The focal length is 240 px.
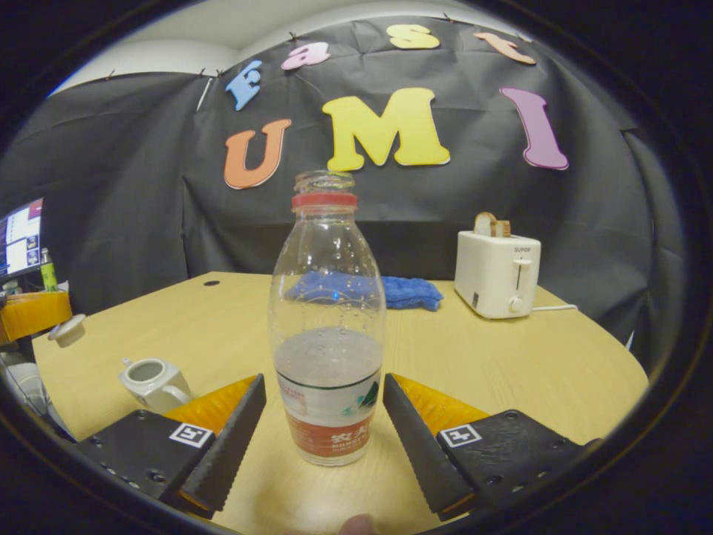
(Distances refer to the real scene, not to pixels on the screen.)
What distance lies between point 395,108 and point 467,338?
27.37 inches

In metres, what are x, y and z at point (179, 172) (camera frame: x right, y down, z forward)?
(-0.922, -0.598, 0.906)

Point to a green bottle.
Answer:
[48, 271]

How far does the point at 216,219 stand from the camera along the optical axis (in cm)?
84.5

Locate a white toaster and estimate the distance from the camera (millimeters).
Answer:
(497, 273), 372 millimeters

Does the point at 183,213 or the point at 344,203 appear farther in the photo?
the point at 183,213

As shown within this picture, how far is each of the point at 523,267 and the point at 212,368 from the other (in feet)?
1.707

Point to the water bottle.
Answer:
[326, 327]

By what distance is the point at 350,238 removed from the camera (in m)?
0.110

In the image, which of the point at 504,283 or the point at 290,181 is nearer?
the point at 504,283

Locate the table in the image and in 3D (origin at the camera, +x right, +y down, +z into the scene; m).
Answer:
(519, 356), at (0.246, 0.142, 0.265)

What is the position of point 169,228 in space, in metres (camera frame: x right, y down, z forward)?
(-0.926, -0.234, 0.905)

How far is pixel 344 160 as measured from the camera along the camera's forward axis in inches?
24.98

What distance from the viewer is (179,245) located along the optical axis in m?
0.964

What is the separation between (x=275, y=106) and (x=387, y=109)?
1.587 feet

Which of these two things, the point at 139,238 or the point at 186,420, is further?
the point at 139,238

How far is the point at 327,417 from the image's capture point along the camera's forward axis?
105mm

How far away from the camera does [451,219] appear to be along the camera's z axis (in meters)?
0.574

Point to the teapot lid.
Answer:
(67,330)

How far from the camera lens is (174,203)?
913mm

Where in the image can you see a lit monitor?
(15,238)

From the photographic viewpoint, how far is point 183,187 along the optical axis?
0.930m

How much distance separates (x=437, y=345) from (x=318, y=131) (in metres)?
0.749
